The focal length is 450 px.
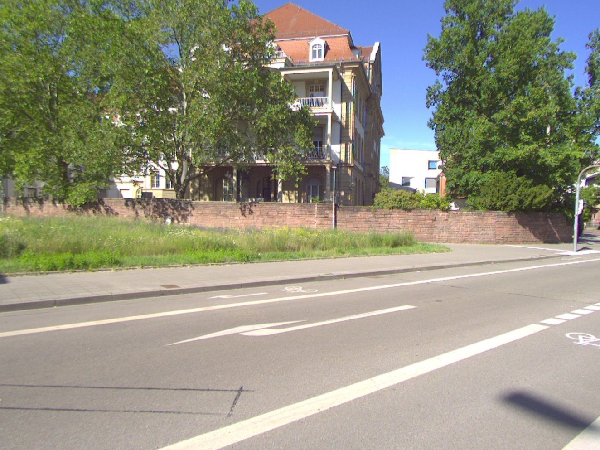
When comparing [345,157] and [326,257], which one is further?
[345,157]

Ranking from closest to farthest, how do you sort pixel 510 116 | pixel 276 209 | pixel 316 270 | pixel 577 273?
pixel 316 270
pixel 577 273
pixel 276 209
pixel 510 116

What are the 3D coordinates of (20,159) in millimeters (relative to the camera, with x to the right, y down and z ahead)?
(-19822, -4495, 31441)

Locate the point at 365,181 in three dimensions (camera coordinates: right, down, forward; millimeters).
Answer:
(7733, -4856, 52983)

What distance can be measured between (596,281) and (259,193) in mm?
35565

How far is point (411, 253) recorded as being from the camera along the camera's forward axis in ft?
64.5

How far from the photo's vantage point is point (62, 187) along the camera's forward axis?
35244 millimetres

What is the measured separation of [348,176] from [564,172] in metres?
17.3

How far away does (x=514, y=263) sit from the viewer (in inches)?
709

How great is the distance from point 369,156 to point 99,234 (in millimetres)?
42095

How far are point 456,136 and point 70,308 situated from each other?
37.4 metres

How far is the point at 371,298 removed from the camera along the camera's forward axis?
9204 millimetres

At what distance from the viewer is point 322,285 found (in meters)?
11.1

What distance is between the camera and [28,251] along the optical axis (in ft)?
38.3

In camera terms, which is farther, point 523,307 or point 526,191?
point 526,191

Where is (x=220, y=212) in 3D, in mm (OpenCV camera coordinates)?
(-5561, -817, 31524)

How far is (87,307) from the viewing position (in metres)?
7.82

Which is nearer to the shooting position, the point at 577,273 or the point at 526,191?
the point at 577,273

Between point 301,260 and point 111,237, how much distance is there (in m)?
6.11

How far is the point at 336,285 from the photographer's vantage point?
11.1 meters

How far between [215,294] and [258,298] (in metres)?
1.02

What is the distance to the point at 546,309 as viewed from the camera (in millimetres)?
8266

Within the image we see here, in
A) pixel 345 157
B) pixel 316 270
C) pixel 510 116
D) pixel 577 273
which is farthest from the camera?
pixel 345 157
